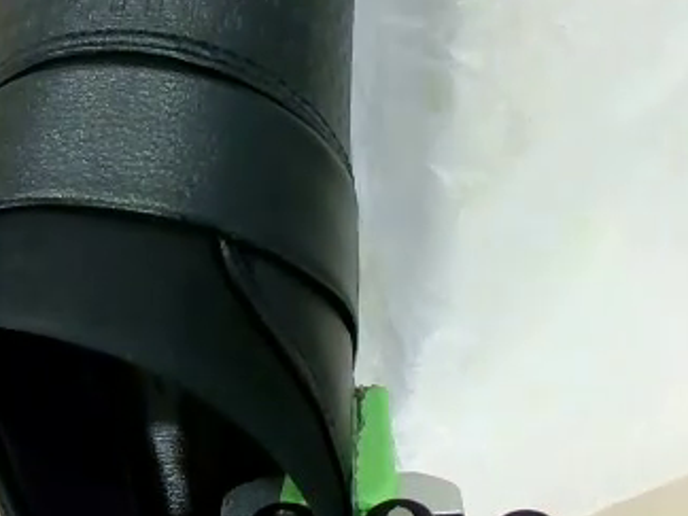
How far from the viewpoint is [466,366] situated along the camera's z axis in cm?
23.9

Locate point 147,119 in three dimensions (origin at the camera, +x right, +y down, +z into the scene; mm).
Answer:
(-25, -18, 95)

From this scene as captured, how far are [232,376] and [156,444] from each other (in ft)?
0.151

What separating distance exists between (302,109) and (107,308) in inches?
1.68

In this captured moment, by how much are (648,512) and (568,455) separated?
6.7cm

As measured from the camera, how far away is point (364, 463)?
0.124 m

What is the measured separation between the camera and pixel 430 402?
0.241 metres

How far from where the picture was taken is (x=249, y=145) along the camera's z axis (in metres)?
0.102

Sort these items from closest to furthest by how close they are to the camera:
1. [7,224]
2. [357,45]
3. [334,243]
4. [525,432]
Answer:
[7,224], [334,243], [357,45], [525,432]

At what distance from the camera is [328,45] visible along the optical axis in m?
0.120

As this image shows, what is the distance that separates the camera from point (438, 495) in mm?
117

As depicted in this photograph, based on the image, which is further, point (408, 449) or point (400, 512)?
point (408, 449)

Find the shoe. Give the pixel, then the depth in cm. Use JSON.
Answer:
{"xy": [164, 75], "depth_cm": 9.8}

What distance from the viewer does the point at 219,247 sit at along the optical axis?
0.096m

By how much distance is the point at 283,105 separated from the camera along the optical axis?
108mm

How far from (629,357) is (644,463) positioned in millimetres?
74

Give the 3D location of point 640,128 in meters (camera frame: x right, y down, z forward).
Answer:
(0.100, -0.042, 0.243)
